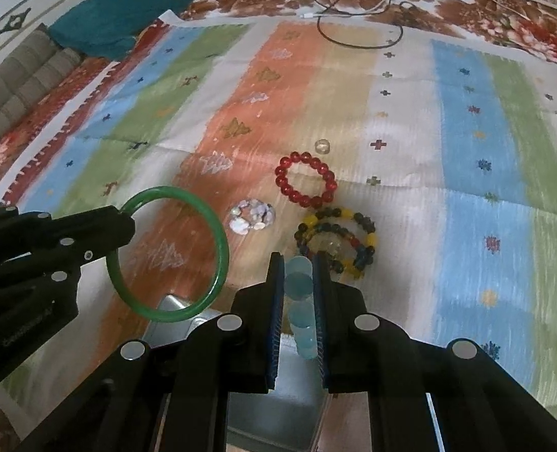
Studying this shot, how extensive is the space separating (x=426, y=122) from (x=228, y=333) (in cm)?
40.2

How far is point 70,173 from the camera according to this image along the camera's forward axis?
41.5cm

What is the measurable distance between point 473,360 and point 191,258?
0.945ft

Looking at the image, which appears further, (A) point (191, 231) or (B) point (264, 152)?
(B) point (264, 152)

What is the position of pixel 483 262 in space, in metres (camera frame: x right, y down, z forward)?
(0.205, 0.043, 0.268)

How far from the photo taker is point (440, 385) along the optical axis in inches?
2.42

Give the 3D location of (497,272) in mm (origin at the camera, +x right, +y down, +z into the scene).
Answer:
(218, 54, 260)

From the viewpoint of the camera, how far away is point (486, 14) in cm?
51.2

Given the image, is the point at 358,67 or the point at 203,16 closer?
the point at 358,67

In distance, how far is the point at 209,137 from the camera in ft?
1.331

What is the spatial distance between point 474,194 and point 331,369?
323 millimetres

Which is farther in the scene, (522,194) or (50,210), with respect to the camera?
(50,210)

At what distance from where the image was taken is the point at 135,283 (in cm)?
29.9

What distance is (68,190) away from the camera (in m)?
0.395

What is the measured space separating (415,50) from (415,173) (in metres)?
0.309

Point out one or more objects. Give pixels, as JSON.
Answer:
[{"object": "pale blue bead bracelet", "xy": [299, 286]}, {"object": "multicoloured bead bracelet", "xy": [340, 238]}, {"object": "bangle", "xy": [219, 258]}, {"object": "red bead bracelet", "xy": [304, 179]}, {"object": "small clear ring", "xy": [322, 147]}, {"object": "shell bracelet", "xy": [251, 217]}]

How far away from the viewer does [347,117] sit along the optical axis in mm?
396

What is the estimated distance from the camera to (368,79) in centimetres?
43.7
